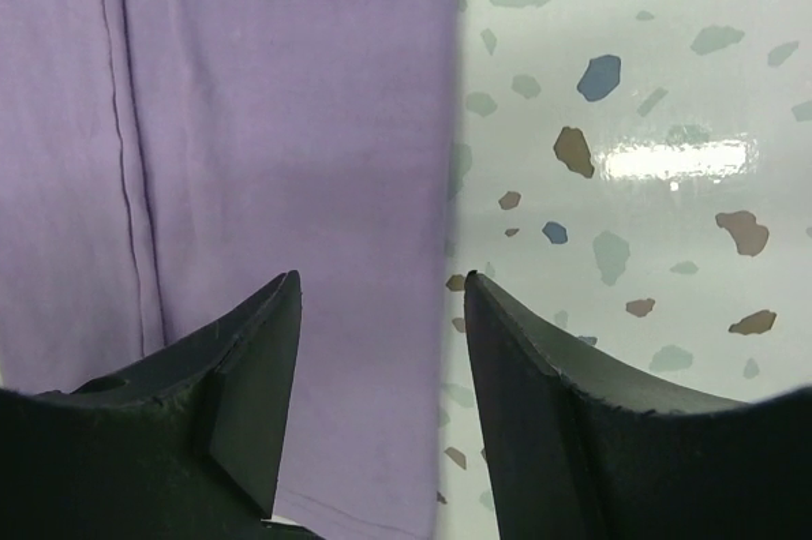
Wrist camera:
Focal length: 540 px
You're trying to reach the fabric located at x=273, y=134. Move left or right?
Left, judging by the image.
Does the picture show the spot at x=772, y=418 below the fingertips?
Yes.
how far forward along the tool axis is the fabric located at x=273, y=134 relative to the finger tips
The fabric located at x=273, y=134 is 80 mm ahead.
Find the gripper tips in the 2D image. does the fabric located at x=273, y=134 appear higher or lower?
The fabric located at x=273, y=134 is higher in the 2D image.
